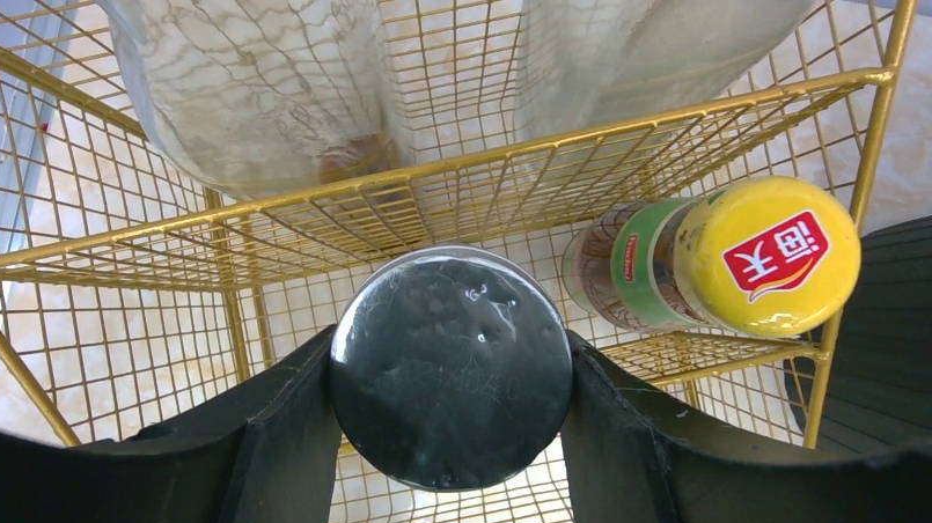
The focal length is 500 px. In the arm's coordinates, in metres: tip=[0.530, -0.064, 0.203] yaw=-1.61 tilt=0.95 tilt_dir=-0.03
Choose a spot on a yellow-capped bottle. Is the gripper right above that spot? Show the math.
Yellow-capped bottle: at (760, 260)
Where the gripper would land: (449, 342)
Error right in the picture ~ 0.062 m
Error up in the picture ~ 0.018 m
Picture right, in the arm's axes = (cos(yaw), sin(yaw)) = (cos(-1.61), sin(-1.61)) = (-0.039, -0.999)
Picture up, in the arm's axes = (-sin(yaw), cos(yaw)) = (0.999, -0.039)
Move = error right * picture right + error up * picture up = 0.062 * (-0.039, -0.999) + 0.018 * (0.999, -0.039) = (0.016, -0.063) m
New position = tip + move = (0.530, -0.064) + (0.016, -0.063) = (0.546, -0.127) m
Length of the move = sqrt(0.016**2 + (-0.063)**2) = 0.065 m
Lined up (within 0.02 m)? 0.065 >= 0.02, so no
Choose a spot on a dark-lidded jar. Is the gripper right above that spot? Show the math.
Dark-lidded jar: at (448, 312)
Where the gripper would land: (449, 342)
Error right in the picture ~ 0.001 m
Error up in the picture ~ 0.008 m
Picture right, in the arm's axes = (cos(yaw), sin(yaw)) = (cos(-1.61), sin(-1.61)) = (-0.039, -0.999)
Picture up, in the arm's axes = (-sin(yaw), cos(yaw)) = (0.999, -0.039)
Move = error right * picture right + error up * picture up = 0.001 * (-0.039, -0.999) + 0.008 * (0.999, -0.039) = (0.008, -0.001) m
New position = tip + move = (0.530, -0.064) + (0.008, -0.001) = (0.538, -0.065) m
Length of the move = sqrt(0.008**2 + (-0.001)**2) = 0.008 m
Lined up (within 0.02 m)? 0.008 < 0.02, so yes
